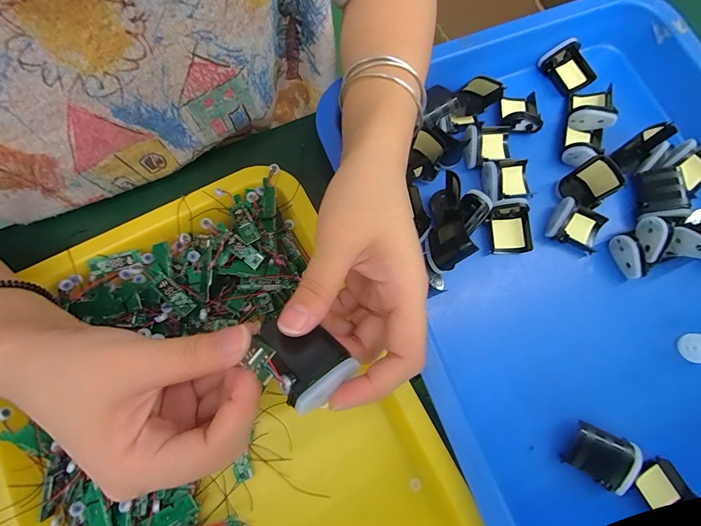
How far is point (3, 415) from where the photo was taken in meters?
0.218

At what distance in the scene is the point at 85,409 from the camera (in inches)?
5.38

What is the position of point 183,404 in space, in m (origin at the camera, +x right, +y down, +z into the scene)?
(-0.085, 0.072, 0.175)

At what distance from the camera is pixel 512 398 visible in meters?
0.262

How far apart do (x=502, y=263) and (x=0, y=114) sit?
1.099 ft

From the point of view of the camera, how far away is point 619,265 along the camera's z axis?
11.21 inches

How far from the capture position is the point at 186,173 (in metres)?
0.295

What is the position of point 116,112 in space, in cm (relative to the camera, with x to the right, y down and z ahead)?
(-14.1, -9.1, 20.7)

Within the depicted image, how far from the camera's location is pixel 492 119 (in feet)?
1.019

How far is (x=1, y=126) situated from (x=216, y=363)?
6.82 inches

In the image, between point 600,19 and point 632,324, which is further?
point 600,19

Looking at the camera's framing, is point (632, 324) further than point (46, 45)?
Yes

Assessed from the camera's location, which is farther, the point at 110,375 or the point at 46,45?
the point at 46,45

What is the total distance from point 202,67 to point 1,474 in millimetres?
284

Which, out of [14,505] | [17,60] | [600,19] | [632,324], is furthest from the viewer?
[600,19]

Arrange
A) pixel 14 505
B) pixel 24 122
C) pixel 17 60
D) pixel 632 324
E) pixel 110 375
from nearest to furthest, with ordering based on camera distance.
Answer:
pixel 110 375 < pixel 17 60 < pixel 24 122 < pixel 14 505 < pixel 632 324

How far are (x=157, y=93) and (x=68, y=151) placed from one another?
65 mm

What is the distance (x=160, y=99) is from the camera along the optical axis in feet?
0.707

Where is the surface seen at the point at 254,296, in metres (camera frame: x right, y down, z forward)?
(-0.072, 0.025, 0.255)

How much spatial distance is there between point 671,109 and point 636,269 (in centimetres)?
16.9

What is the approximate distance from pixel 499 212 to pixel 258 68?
0.214 meters

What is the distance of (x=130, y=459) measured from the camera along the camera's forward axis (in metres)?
0.133

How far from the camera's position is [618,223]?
0.997ft
